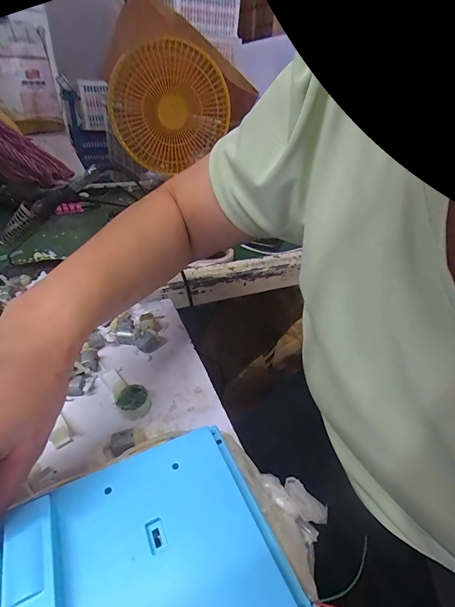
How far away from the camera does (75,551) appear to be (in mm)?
186

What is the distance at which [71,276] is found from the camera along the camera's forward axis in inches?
9.02

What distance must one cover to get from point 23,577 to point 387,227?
0.908ft

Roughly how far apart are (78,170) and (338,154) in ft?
4.26

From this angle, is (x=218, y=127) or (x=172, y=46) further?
(x=218, y=127)

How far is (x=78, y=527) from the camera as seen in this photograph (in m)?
0.20

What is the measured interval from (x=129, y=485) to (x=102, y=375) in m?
0.17

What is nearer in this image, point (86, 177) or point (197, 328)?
point (86, 177)

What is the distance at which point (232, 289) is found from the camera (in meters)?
0.57

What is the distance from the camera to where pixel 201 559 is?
189 mm

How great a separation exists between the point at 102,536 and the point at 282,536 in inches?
4.47

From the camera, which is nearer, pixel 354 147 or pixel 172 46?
pixel 354 147

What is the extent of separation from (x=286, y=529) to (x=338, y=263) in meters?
0.19

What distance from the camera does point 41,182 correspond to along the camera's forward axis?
845mm

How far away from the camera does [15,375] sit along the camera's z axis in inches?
7.13

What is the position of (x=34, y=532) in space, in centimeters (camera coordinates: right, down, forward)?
(-10.6, 12.6, 18.4)

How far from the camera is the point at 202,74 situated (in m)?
0.59

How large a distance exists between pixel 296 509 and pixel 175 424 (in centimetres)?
13.6

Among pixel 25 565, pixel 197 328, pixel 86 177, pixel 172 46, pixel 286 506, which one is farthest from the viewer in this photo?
pixel 197 328

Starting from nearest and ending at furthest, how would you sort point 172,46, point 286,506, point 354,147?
point 354,147
point 286,506
point 172,46

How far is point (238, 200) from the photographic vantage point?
0.29 meters

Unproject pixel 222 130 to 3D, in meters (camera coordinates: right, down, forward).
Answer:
(-0.009, -0.341, 0.660)

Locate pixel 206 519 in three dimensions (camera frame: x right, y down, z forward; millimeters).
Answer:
(-13, 133, 206)
